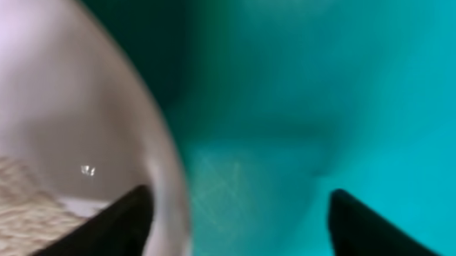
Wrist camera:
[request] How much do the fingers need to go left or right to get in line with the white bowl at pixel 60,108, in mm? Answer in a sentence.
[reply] To line the gripper up with the white bowl at pixel 60,108, it needs to move 52 mm left.
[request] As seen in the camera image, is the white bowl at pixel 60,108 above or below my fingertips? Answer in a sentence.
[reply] In the camera image, the white bowl at pixel 60,108 is above the fingertips.
